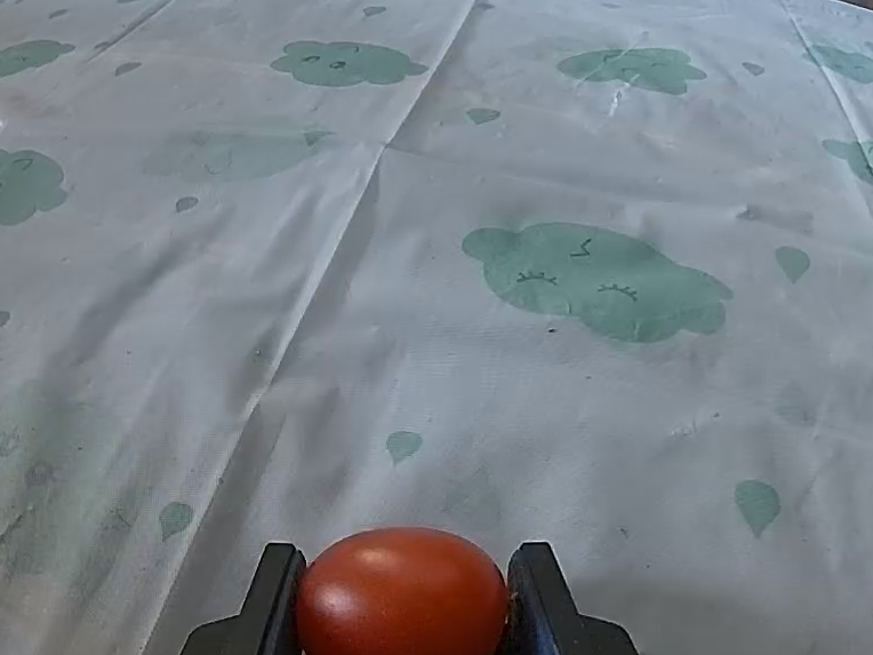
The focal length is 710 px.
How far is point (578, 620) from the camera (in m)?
0.093
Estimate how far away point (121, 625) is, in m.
0.121
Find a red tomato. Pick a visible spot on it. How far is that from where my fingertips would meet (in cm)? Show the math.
Where the fingertips would meet: at (408, 580), depth ≈ 12.9 cm
Red tomato: at (403, 612), depth ≈ 9.5 cm
Forward = object depth - fingertip depth = 9.5 - 12.9 = -3.4 cm
Right of the fingertips ≈ -0.1 cm
Down from the fingertips ≈ -0.5 cm
Straight-line distance = √(forward² + right² + down²) = √((-3.4)² + (-0.1)² + (-0.5)²) = 3.4 cm
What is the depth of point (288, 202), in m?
0.202
